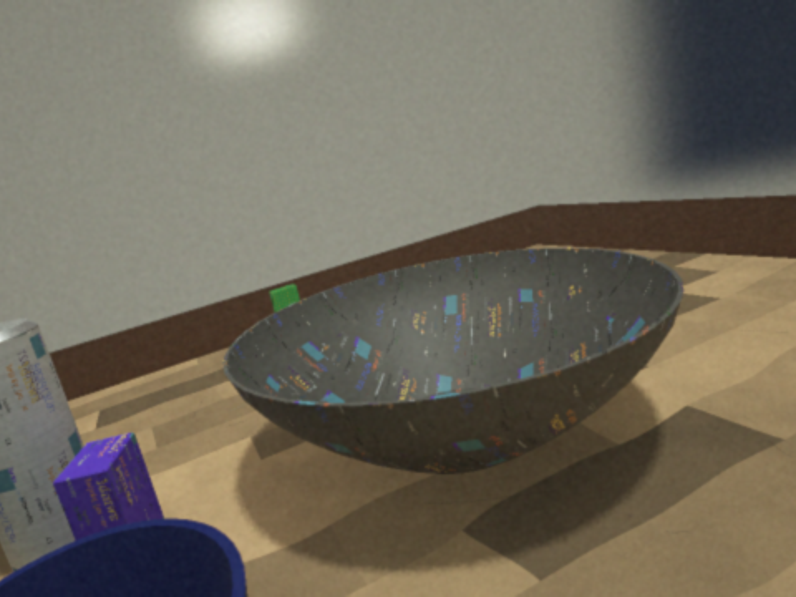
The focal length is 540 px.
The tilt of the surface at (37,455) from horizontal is 90 degrees.
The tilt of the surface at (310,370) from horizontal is 46 degrees.
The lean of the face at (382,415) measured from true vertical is 17 degrees.
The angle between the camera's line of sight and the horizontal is 14 degrees.
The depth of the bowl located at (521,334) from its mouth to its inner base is 0.081 meters.
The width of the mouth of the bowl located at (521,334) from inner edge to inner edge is 0.251 meters.
